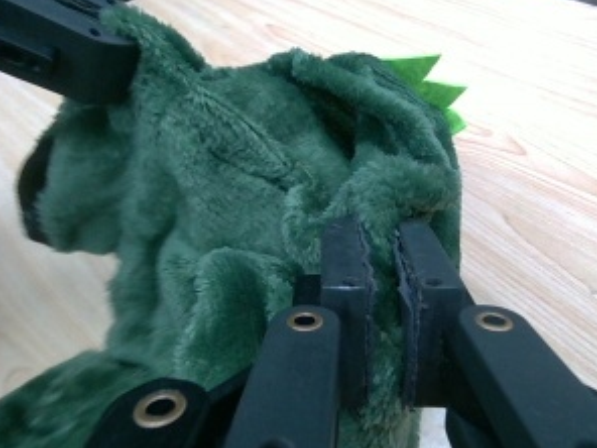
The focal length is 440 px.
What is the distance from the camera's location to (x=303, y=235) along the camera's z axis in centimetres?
9.8

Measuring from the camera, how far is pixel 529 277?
20.6 centimetres

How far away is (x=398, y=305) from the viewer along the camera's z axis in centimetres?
8.7

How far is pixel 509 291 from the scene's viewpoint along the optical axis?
0.668ft

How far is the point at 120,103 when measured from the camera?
138 mm

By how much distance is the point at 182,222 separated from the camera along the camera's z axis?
13.2cm

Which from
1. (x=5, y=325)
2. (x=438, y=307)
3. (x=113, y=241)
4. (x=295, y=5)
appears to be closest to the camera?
(x=438, y=307)

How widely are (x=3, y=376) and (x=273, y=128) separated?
0.637 ft

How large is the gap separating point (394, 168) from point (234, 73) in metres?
0.068

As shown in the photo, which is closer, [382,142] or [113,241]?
[382,142]

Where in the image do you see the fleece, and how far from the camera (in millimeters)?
[241, 184], 114 millimeters

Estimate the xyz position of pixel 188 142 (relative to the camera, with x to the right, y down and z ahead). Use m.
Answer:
(-0.029, -0.022, 0.119)

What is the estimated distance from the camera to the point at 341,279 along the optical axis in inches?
2.97

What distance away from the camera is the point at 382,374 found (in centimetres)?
8.3

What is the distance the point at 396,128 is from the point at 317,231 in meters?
0.033

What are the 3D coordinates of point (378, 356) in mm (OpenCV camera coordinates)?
(16, 26, 84)

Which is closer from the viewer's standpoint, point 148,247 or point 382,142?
point 382,142

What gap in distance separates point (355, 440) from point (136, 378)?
8.4 centimetres
